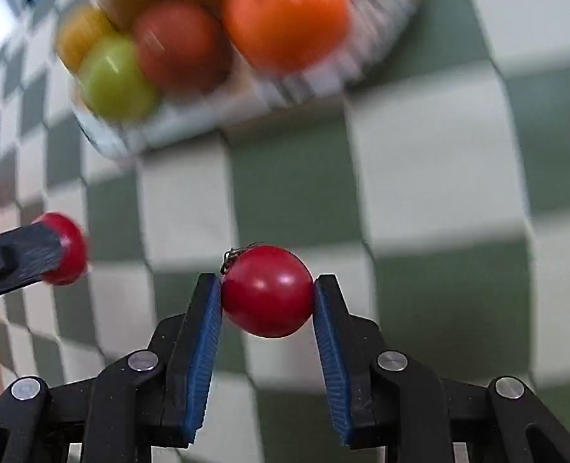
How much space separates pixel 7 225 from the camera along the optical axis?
41.5cm

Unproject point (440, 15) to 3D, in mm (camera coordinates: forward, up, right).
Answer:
(173, 110, 84)

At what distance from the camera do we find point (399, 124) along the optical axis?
189 millimetres

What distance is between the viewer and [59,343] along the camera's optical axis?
35.3 centimetres

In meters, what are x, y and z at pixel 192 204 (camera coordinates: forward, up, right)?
(0.255, 0.018, -0.061)

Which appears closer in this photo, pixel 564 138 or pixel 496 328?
pixel 564 138

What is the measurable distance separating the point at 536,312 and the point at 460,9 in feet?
0.516

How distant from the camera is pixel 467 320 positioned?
0.176 m

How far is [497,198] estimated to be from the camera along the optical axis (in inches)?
6.58

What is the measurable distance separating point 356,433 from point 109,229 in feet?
0.925

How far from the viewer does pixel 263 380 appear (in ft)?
0.764

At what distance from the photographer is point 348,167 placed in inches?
8.00

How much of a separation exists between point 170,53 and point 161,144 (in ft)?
0.304

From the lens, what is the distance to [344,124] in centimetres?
20.3

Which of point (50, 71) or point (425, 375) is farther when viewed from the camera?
point (50, 71)

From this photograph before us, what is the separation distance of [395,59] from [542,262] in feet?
0.417

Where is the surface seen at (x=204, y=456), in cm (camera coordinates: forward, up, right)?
(26.1, -17.3, -5.8)

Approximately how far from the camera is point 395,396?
73 millimetres

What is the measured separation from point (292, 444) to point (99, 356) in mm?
196

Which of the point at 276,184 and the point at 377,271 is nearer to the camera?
the point at 377,271

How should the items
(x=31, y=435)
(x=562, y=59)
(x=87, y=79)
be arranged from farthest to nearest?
(x=87, y=79)
(x=562, y=59)
(x=31, y=435)

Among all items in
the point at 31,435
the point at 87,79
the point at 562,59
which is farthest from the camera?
the point at 87,79

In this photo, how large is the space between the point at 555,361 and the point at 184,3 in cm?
27.4
